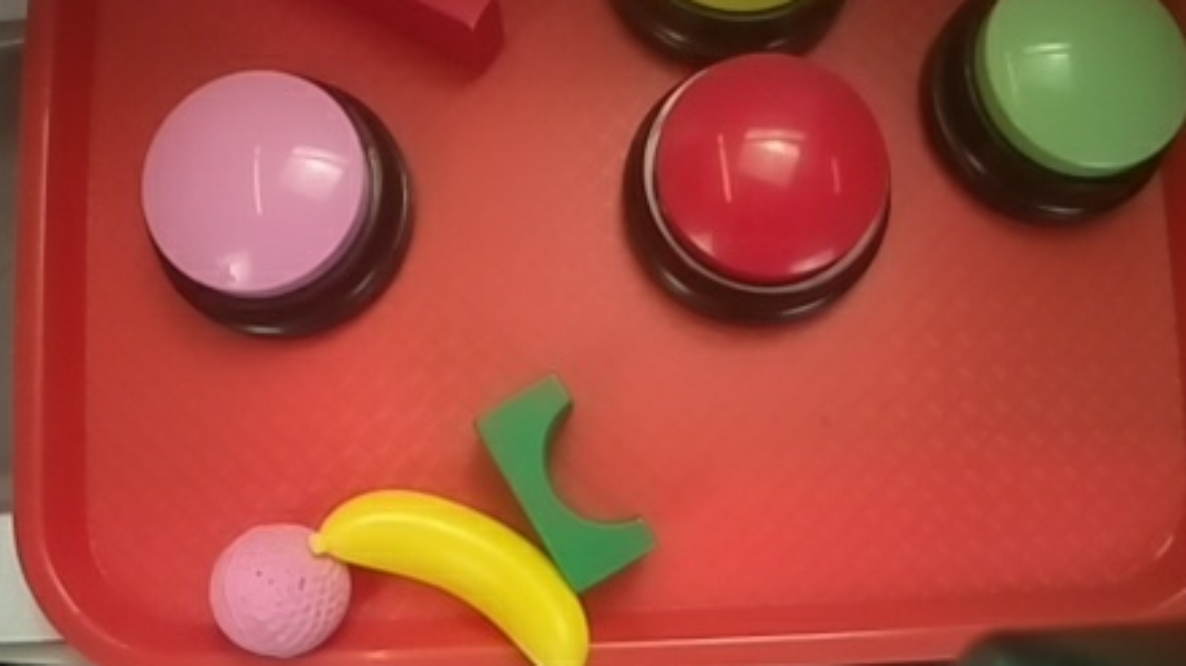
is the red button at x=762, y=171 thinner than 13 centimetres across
Yes.
